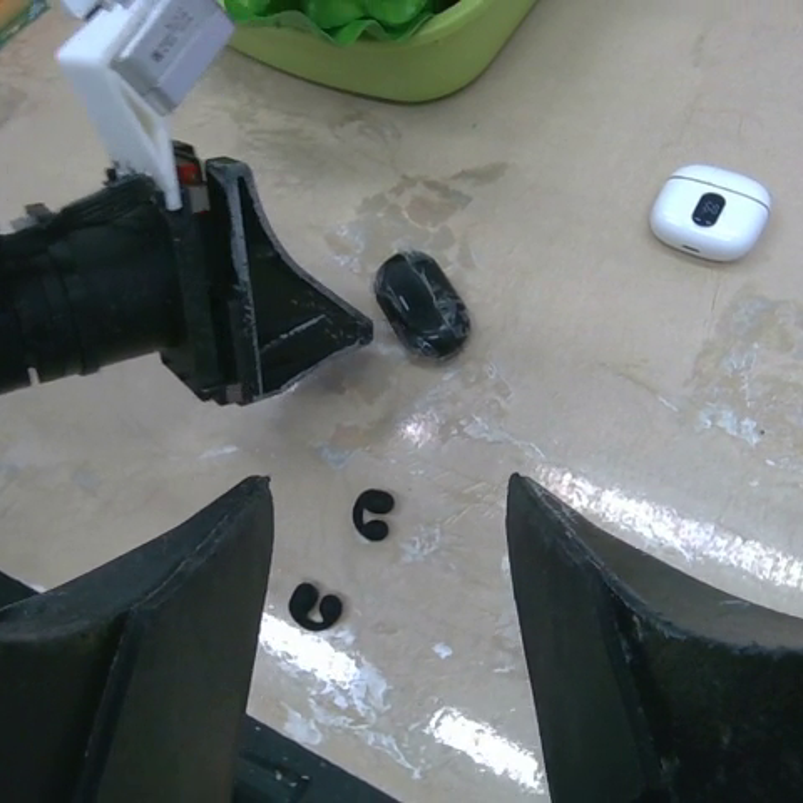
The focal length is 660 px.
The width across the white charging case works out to five centimetres.
